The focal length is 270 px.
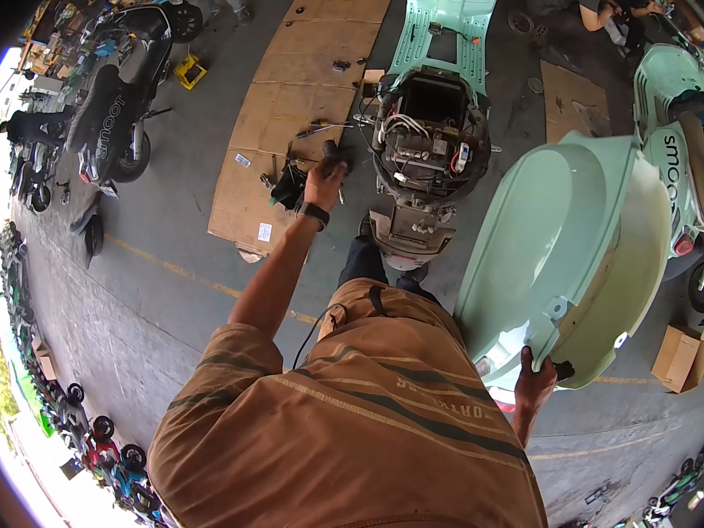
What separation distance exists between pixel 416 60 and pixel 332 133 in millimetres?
641

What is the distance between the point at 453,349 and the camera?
1.115ft

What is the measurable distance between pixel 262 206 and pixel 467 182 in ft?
3.865

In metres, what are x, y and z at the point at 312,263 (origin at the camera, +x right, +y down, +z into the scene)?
(-0.220, -0.004, 1.493)

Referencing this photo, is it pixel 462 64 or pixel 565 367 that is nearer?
pixel 565 367

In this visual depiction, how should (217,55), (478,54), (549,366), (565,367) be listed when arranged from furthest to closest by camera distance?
(217,55), (478,54), (565,367), (549,366)

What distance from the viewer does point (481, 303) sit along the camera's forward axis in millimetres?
544

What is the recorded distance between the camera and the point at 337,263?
1529 millimetres

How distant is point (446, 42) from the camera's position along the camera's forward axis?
83.2cm

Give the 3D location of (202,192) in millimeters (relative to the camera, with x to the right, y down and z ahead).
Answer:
(-1022, -483, 1601)

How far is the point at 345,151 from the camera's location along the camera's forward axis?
4.709ft

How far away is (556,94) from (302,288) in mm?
2110

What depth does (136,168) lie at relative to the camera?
1.607m

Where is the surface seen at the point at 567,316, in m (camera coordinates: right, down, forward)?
(0.676, 0.170, 0.643)

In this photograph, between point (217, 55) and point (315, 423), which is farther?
point (217, 55)

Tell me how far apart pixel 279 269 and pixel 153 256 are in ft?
6.758

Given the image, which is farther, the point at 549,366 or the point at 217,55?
the point at 217,55

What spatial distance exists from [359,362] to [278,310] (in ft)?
0.678

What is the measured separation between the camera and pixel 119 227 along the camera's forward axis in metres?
1.854

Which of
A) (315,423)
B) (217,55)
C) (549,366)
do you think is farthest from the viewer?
(217,55)

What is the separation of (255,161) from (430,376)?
5.240 ft

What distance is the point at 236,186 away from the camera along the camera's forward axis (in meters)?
1.540

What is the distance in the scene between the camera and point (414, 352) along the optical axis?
316mm
